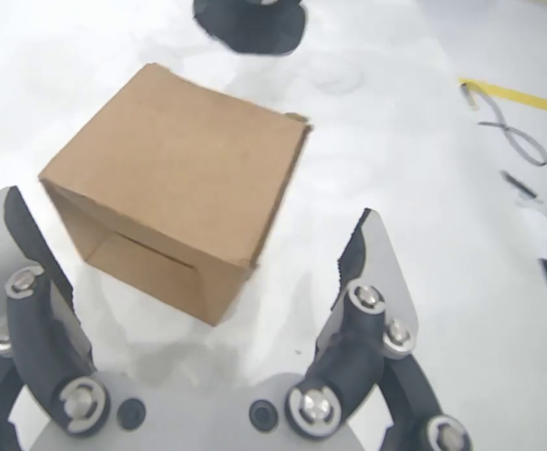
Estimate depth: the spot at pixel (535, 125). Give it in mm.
~1524 mm.
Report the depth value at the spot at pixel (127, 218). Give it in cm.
~9.2 cm.
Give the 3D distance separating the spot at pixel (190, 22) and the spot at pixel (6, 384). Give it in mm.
~349 mm.
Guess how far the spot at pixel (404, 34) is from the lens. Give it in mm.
~400 mm.
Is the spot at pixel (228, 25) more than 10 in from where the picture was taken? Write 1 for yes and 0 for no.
0
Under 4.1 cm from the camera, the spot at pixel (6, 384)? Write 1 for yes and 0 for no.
0
